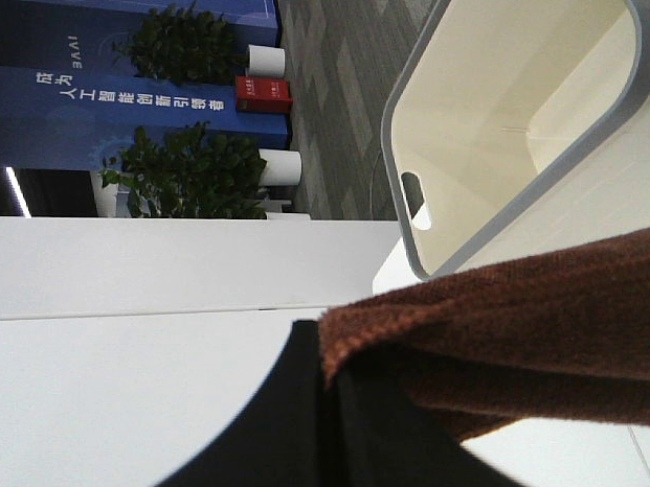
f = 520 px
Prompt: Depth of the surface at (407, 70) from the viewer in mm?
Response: about 624 millimetres

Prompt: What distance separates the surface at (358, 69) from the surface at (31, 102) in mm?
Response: about 2956 millimetres

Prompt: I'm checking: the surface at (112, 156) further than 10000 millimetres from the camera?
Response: no

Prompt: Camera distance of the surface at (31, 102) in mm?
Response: about 4394 millimetres

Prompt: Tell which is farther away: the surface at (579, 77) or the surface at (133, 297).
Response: the surface at (133, 297)

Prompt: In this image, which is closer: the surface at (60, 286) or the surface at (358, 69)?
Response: the surface at (60, 286)

